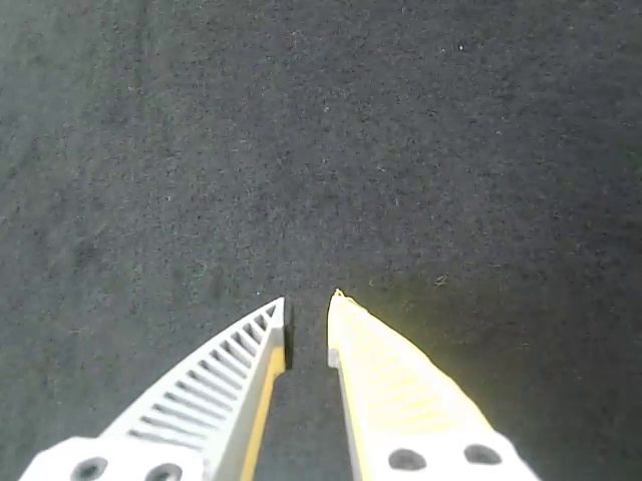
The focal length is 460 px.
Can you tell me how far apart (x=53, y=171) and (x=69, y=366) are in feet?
0.277

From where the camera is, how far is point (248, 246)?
0.174 m

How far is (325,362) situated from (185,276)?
6.3 centimetres

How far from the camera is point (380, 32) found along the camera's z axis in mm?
195

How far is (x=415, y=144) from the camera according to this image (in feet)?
0.578

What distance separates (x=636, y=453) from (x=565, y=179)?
0.090m

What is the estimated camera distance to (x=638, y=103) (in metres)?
0.168

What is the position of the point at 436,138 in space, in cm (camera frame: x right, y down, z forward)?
(4.9, -3.7, 17.6)

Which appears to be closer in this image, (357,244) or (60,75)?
(357,244)

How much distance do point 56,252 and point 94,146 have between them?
4.8 cm

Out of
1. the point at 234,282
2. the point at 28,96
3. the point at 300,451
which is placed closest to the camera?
the point at 300,451

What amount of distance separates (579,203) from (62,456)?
0.166 metres

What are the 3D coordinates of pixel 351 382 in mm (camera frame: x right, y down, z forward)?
(9, 31, 97)

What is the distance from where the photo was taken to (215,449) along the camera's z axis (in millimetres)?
77

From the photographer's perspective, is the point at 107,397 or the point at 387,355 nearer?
the point at 387,355

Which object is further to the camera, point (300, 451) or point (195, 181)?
point (195, 181)

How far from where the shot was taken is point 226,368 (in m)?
0.098

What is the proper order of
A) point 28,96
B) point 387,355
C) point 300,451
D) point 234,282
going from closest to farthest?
point 387,355, point 300,451, point 234,282, point 28,96

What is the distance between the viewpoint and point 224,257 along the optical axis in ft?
0.573

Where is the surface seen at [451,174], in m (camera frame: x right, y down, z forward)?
(0.053, -0.022, 0.170)

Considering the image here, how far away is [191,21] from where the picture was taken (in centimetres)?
21.4

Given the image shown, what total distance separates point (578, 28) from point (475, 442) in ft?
0.576

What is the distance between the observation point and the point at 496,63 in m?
0.182
